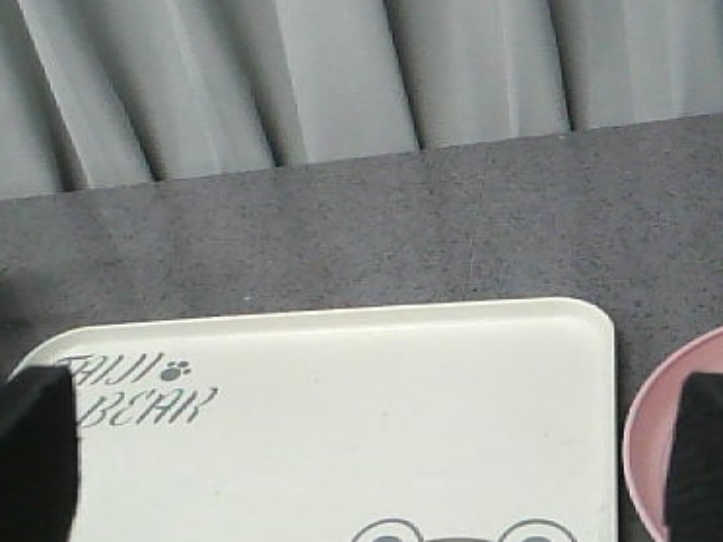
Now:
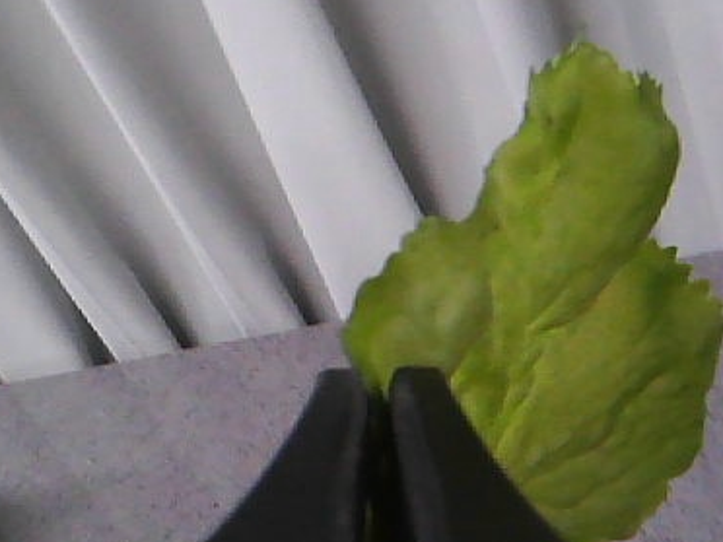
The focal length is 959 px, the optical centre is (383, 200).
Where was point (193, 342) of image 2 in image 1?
[163, 177]
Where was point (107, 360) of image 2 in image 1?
[81, 187]
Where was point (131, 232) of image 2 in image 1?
[130, 64]
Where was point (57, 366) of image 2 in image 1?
[29, 190]
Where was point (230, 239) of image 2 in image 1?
[227, 75]
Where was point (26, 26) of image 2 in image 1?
out of view
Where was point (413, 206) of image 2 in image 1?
[395, 59]
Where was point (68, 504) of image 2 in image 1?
[61, 279]
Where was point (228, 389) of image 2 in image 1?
[208, 205]
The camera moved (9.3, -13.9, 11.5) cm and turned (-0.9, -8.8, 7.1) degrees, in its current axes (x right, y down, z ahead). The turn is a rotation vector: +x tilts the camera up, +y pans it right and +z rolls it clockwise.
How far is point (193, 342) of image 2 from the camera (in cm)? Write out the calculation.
In image 1: (163, 177)
Lens distortion: small
With the camera's turn undone = (163, 177) rotated by (0.9, 8.8, -7.1) degrees = (311, 180)
Shift in y = 180 - 342 = -162 px
Pixels from centre = 180 - 200 = -20 px
Depth = (focal length * move down - pixels from centre * move ahead) / shift = (959 * (-13.9) - (-20) * 11.5) / (-162) = (-13330.1 - (-230)) / (-162) = -13100.1 / (-162) = 80.9 cm
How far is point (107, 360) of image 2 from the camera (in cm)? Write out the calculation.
In image 1: (81, 187)
Lens distortion: small
With the camera's turn undone = (81, 187) rotated by (0.9, 8.8, -7.1) degrees = (236, 200)
Shift in y = 200 - 360 = -160 px
Pixels from centre = 200 - 200 = 0 px
Depth = (focal length * move down - pixels from centre * move ahead) / shift = (959 * (-13.9) - 0 * 11.5) / (-160) = (-13330.1 - 0) / (-160) = -13330.1 / (-160) = 83.3 cm
